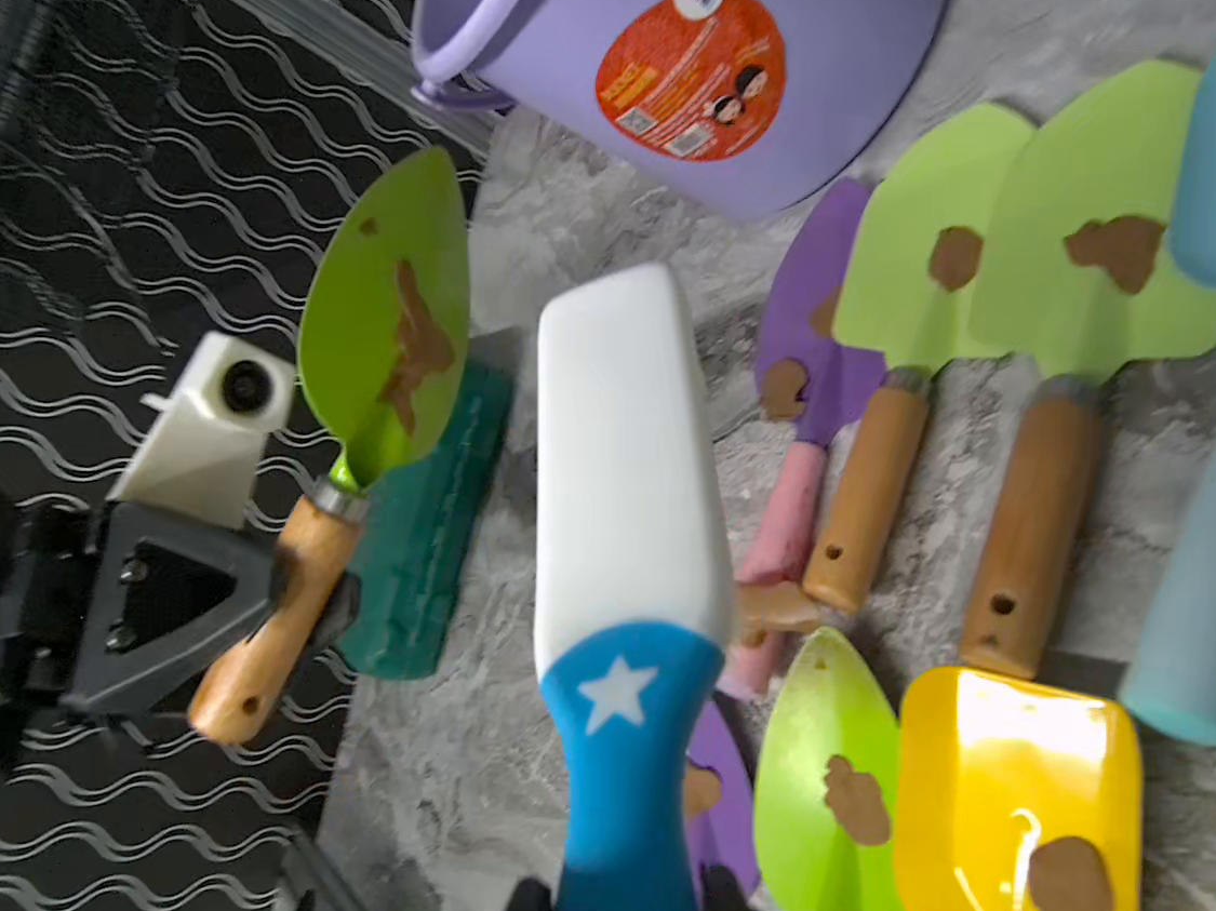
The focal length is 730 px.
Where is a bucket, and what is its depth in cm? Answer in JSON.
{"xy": [704, 13], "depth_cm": 27.4}
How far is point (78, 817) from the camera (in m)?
0.614
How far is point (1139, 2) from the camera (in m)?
0.257
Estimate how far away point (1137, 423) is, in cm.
22.3
